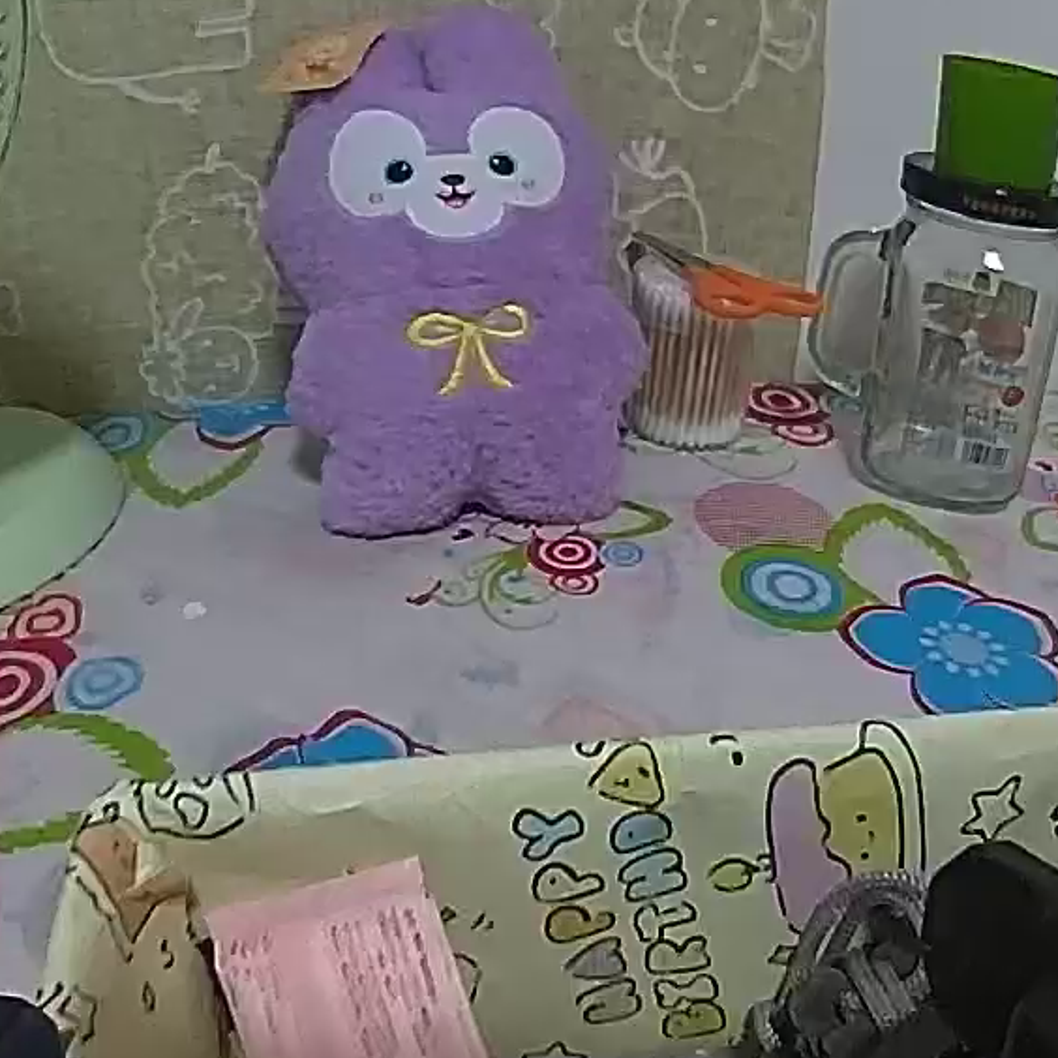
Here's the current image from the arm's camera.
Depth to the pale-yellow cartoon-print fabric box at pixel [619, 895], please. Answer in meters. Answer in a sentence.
In camera coordinates, the pale-yellow cartoon-print fabric box at pixel [619, 895] has a depth of 0.202 meters.
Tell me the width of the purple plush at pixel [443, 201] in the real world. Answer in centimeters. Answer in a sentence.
The breadth of the purple plush at pixel [443, 201] is about 12.3 centimeters.
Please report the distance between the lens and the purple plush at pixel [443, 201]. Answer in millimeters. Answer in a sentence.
The purple plush at pixel [443, 201] appears at a camera distance of 407 millimeters.
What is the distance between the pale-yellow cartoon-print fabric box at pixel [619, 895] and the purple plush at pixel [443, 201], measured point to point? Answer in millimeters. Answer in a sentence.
From the pale-yellow cartoon-print fabric box at pixel [619, 895] to the purple plush at pixel [443, 201] it is 303 millimeters.
